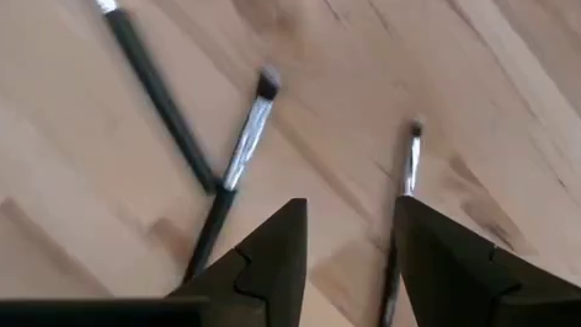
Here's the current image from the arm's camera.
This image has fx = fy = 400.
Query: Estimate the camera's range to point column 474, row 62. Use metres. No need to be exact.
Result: Maybe 0.14 m.
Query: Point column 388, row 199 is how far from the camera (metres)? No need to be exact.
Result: Maybe 0.17 m.
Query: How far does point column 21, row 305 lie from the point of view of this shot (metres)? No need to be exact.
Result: Roughly 0.04 m from the viewpoint.
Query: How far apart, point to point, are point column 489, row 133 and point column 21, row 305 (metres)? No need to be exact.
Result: roughly 0.15 m
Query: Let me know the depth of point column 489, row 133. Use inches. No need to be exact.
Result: 6 in, roughly.
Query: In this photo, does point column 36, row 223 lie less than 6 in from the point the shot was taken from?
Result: No
